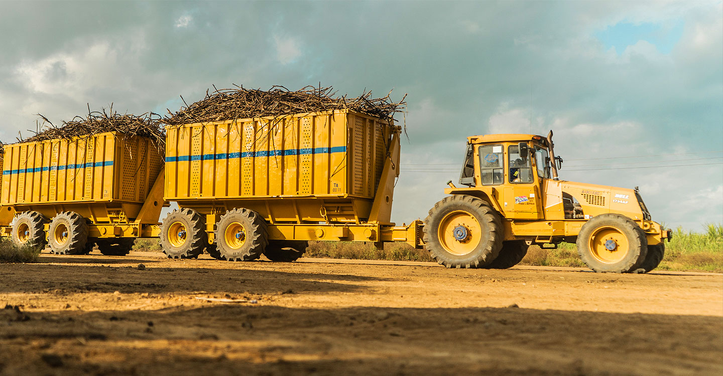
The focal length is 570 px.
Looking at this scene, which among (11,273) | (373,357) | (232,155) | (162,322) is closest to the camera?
(373,357)

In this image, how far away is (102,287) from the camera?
26.4ft

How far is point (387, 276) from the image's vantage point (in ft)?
36.2

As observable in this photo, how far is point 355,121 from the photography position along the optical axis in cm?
1449

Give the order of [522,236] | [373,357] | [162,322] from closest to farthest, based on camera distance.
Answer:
[373,357], [162,322], [522,236]

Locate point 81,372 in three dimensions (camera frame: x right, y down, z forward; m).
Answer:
(-1.65, 1.09, 3.38)

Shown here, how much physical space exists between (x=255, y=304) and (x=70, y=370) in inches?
127

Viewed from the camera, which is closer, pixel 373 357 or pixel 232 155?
pixel 373 357

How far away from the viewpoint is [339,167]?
1425 cm

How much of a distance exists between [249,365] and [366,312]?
96.9 inches

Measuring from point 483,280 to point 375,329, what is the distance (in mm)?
5575

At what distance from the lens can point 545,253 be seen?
764 inches

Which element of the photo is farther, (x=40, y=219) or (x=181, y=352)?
(x=40, y=219)

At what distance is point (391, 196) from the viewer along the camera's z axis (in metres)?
15.3

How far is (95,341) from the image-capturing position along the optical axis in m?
4.27

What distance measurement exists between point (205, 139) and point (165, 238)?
3.14 meters

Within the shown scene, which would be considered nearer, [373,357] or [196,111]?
[373,357]

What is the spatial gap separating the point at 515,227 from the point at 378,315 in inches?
326

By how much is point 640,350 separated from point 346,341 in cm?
218

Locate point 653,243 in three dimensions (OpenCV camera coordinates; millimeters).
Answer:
(6095, 1167, 11969)

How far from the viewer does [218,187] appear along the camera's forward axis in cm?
1600

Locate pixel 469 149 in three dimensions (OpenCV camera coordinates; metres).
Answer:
(2.58, -0.93, 13.70)

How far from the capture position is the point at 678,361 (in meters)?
3.91
